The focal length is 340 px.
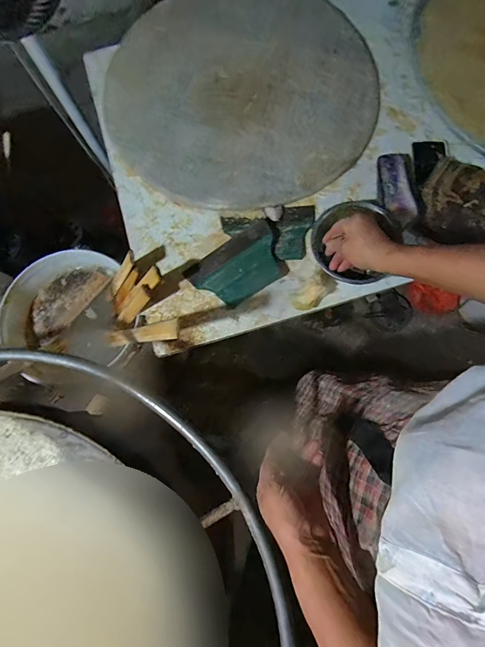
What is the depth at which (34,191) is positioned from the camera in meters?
1.20

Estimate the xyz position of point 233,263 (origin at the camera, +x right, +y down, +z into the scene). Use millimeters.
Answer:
(-18, -122, 697)

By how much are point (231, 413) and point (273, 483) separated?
587mm

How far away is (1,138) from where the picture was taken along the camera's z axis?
106.9cm

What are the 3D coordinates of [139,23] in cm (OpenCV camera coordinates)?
(-25.1, -72.7, 83.5)

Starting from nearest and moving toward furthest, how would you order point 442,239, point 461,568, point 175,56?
point 461,568
point 442,239
point 175,56

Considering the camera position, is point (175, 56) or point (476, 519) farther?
point (175, 56)

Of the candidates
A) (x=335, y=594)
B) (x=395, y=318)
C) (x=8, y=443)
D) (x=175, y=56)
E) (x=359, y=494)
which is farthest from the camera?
(x=395, y=318)

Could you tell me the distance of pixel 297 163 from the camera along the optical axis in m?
0.75

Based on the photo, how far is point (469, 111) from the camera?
29.17 inches

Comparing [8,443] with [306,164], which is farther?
[306,164]

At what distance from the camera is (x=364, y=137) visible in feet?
2.51

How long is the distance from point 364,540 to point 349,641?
93mm

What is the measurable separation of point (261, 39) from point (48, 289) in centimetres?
77.9

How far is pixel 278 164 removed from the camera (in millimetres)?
749

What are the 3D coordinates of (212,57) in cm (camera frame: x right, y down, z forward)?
(-7.4, -64.9, 83.9)

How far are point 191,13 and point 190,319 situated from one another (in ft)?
2.48

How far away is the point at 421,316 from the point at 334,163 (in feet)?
2.58

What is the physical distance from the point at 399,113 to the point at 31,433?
37.76 inches

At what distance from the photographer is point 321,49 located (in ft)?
2.65

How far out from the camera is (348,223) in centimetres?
51.1

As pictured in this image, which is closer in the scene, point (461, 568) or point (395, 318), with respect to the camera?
point (461, 568)

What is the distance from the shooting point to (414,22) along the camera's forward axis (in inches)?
32.02
